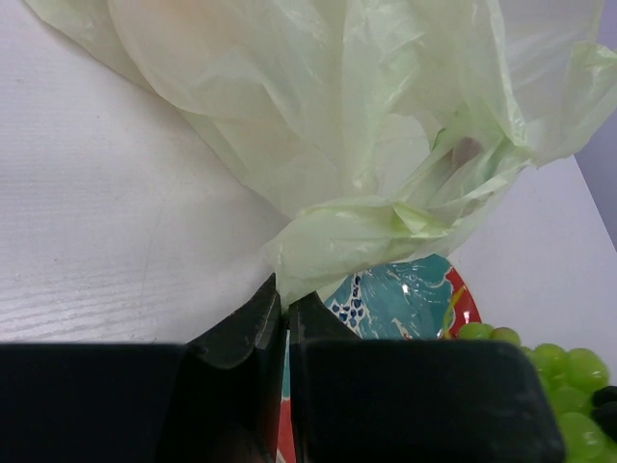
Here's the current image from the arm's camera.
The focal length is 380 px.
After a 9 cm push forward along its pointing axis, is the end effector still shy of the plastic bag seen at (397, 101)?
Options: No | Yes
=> No
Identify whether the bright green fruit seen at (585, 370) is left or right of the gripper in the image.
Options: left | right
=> right
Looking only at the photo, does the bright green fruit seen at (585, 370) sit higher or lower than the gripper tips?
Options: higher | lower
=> lower
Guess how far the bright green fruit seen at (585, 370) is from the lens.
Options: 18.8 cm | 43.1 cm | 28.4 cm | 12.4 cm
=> 18.8 cm
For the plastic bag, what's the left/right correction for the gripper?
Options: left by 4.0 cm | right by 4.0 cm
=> right by 4.0 cm
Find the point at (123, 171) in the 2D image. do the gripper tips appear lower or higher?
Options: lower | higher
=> lower
